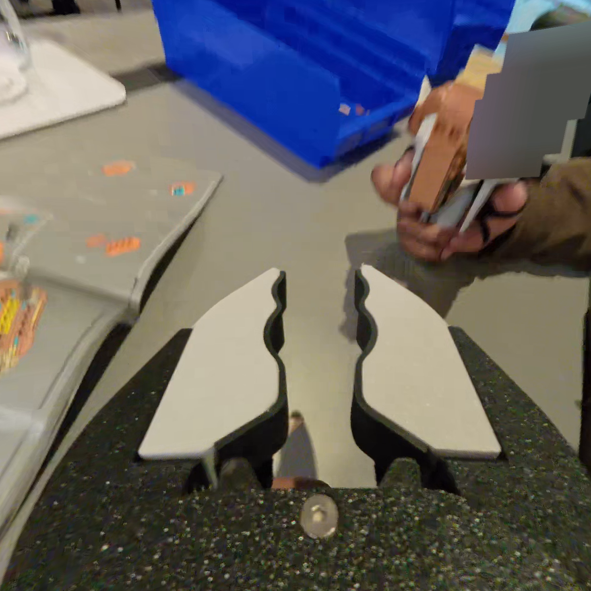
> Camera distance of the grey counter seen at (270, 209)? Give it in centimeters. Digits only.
33.0
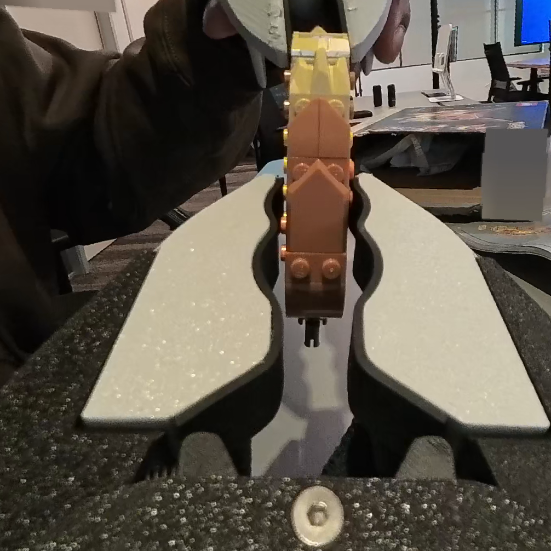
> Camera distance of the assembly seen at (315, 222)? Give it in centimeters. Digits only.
11.1
